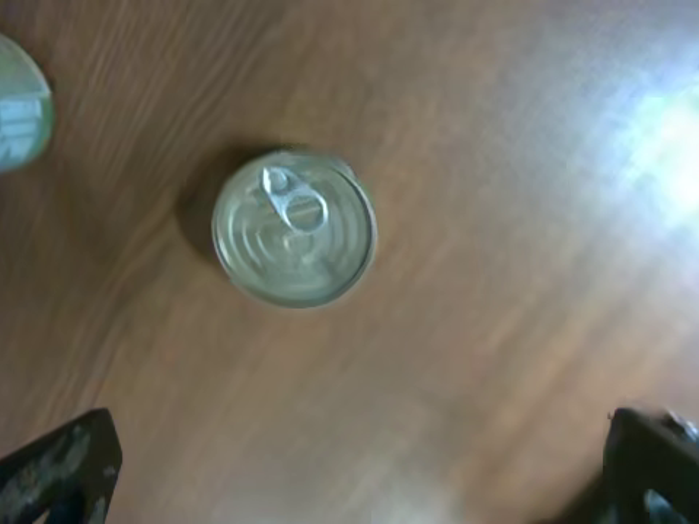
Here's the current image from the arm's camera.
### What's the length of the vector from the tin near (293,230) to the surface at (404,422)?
The tin near (293,230) and the surface at (404,422) sit about 15.4 centimeters from each other.

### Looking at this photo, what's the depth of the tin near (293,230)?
Judging by eye, the tin near (293,230) is 22.2 centimeters from the camera.

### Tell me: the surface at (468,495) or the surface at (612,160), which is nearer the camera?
From the camera's viewpoint, the closer of the surface at (468,495) and the surface at (612,160) is the surface at (612,160).

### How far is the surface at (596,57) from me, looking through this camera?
From where the picture was taken, the surface at (596,57) is about 22.3 centimeters away.

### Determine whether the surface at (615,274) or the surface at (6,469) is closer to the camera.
Looking at the surface at (615,274) and the surface at (6,469), what sits nearer the lens is the surface at (6,469).

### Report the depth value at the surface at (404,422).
From where the picture was taken, the surface at (404,422) is about 30.0 centimeters away.

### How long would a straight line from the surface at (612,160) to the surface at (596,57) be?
distance from the surface at (612,160) to the surface at (596,57) is roughly 5.3 centimeters

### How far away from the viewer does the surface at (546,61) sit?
From where the picture was taken, the surface at (546,61) is about 22.4 centimeters away.

